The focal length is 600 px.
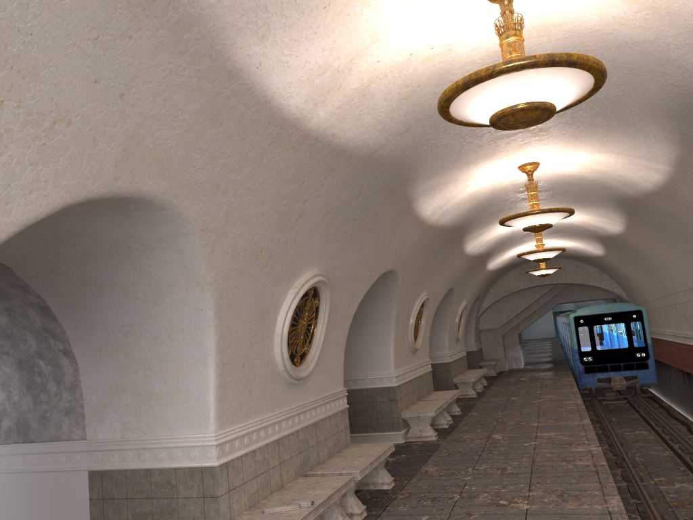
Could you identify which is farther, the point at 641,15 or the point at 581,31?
the point at 581,31

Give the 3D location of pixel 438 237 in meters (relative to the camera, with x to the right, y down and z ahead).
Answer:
(1.59, -0.38, 10.35)

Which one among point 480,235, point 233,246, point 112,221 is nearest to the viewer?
point 112,221

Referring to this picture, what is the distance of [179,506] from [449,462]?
4.67m

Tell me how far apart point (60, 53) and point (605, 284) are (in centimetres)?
2133

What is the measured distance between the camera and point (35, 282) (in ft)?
16.1

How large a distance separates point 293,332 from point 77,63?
159 inches

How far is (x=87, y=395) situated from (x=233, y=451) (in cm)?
141

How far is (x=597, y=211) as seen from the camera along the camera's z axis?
37.8ft

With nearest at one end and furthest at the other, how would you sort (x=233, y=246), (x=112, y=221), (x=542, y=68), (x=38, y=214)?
(x=38, y=214), (x=542, y=68), (x=112, y=221), (x=233, y=246)

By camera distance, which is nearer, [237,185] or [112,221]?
[112,221]

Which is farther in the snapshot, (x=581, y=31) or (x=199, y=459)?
(x=199, y=459)

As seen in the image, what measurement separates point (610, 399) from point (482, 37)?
1932 cm

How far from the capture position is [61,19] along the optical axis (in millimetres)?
2504

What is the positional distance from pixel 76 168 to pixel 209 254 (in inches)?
60.8

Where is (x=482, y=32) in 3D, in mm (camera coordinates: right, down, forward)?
(996, -1666, 4403)

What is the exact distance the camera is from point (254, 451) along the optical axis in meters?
5.46

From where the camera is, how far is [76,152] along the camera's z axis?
9.82ft

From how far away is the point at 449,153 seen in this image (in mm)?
6876

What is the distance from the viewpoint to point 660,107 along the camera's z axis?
225 inches

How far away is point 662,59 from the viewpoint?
475 cm

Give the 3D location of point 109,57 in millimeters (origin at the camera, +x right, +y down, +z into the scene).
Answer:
(-1110, -948, 2816)

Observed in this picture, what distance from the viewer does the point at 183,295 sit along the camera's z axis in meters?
4.75
